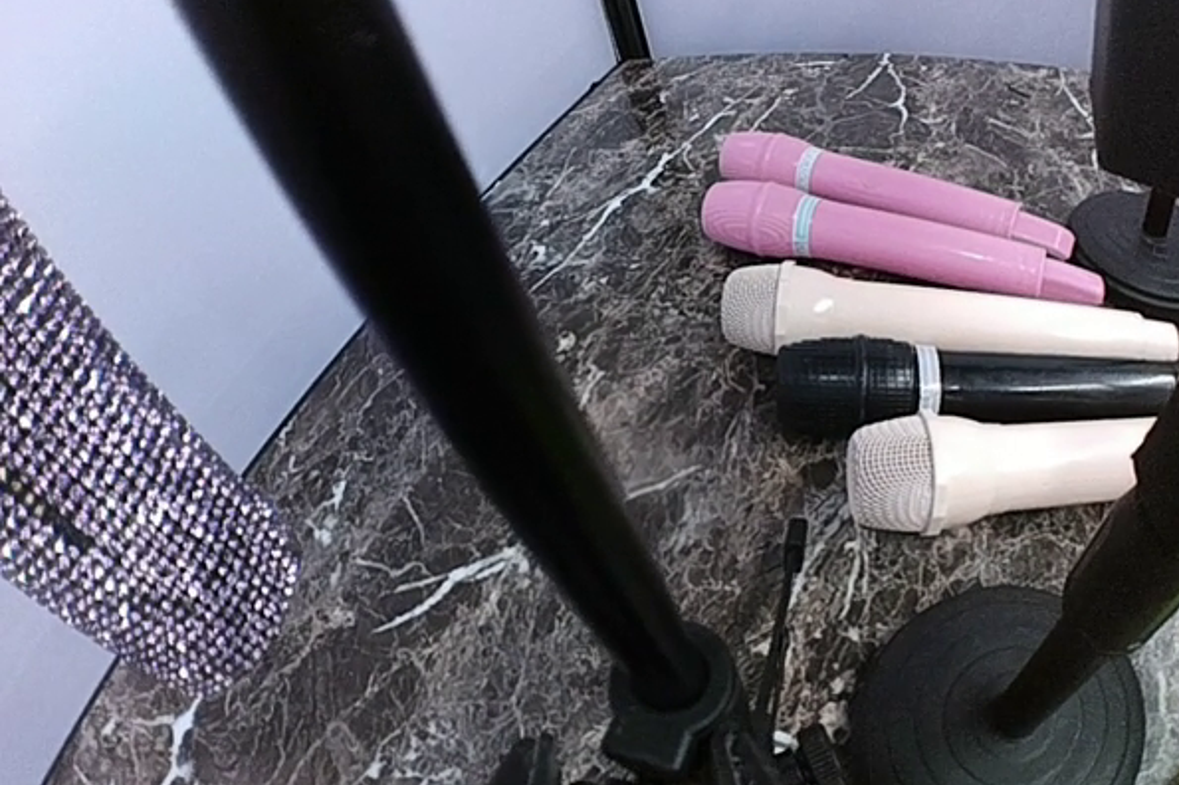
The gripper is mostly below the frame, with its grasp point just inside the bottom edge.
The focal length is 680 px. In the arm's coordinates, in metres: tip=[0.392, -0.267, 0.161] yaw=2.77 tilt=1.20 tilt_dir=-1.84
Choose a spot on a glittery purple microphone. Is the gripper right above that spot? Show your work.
Glittery purple microphone: pixel (133, 534)
Spot straight below the gripper: (634, 763)
Offset right in the image ≈ -0.053 m
Offset up in the image ≈ 0.013 m
Image right, in the arm's axes = (cos(yaw), sin(yaw)) = (cos(2.77), sin(2.77)) = (-0.932, 0.363)
Image up, in the arm's axes = (-sin(yaw), cos(yaw)) = (-0.363, -0.932)
Move = offset right · image right + offset up · image up = -0.053 · (-0.932, 0.363) + 0.013 · (-0.363, -0.932) = (0.045, -0.031) m
Target = tip + move = (0.392, -0.267) + (0.045, -0.031) = (0.437, -0.298) m
Distance to move = √(0.045² + (-0.031)²) = 0.055 m
Lined up (within 0.02 m)? 0.055 ≥ 0.02, so no
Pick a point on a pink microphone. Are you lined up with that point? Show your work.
Pink microphone: pixel (773, 221)
Spot straight below the gripper: (634, 763)
Offset right in the image ≈ 0.060 m
Offset up in the image ≈ 0.306 m
Image right, in the arm's axes = (cos(yaw), sin(yaw)) = (cos(2.77), sin(2.77)) = (-0.932, 0.363)
Image up, in the arm's axes = (-sin(yaw), cos(yaw)) = (-0.363, -0.932)
Move = offset right · image right + offset up · image up = 0.060 · (-0.932, 0.363) + 0.306 · (-0.363, -0.932) = (-0.167, -0.263) m
Target = tip + move = (0.392, -0.267) + (-0.167, -0.263) = (0.225, -0.530) m
Distance to move = √((-0.167)² + (-0.263)²) = 0.312 m
Lined up (within 0.02 m)? 0.312 ≥ 0.02, so no
